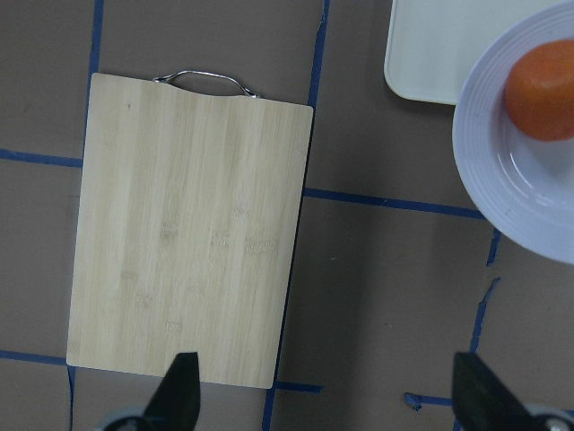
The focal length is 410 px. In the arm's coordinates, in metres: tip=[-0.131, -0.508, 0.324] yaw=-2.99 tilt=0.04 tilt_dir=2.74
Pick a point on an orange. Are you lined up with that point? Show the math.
Orange: at (539, 92)
Spot straight below the gripper: (291, 232)
Offset right in the picture ≈ 0.178 m
Offset up in the picture ≈ 0.128 m
Picture right, in the arm's axes = (cos(yaw), sin(yaw)) = (cos(-2.99), sin(-2.99)) = (-0.989, -0.151)
Picture up, in the arm's axes = (-sin(yaw), cos(yaw)) = (0.151, -0.989)
Move = offset right × picture right + offset up × picture up = 0.178 × (-0.989, -0.151) + 0.128 × (0.151, -0.989) = (-0.157, -0.153) m
Goal = tip + move = (-0.131, -0.508) + (-0.157, -0.153) = (-0.288, -0.661) m
Distance to move = √((-0.157)² + (-0.153)²) = 0.219 m
Lined up (within 0.02 m)? 0.219 ≥ 0.02, so no
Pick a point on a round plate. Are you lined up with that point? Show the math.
Round plate: at (517, 177)
Spot straight below the gripper: (291, 232)
Offset right in the picture ≈ 0.181 m
Offset up in the picture ≈ 0.064 m
Picture right, in the arm's axes = (cos(yaw), sin(yaw)) = (cos(-2.99), sin(-2.99)) = (-0.989, -0.151)
Picture up, in the arm's axes = (-sin(yaw), cos(yaw)) = (0.151, -0.989)
Move = offset right × picture right + offset up × picture up = 0.181 × (-0.989, -0.151) + 0.064 × (0.151, -0.989) = (-0.169, -0.091) m
Goal = tip + move = (-0.131, -0.508) + (-0.169, -0.091) = (-0.300, -0.599) m
Distance to move = √((-0.169)² + (-0.091)²) = 0.192 m
Lined up (within 0.02 m)? 0.192 ≥ 0.02, so no
